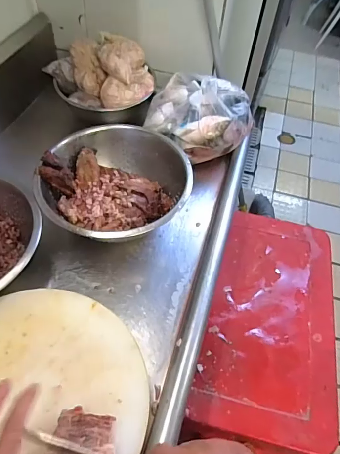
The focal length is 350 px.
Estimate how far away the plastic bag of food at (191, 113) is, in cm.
95.8
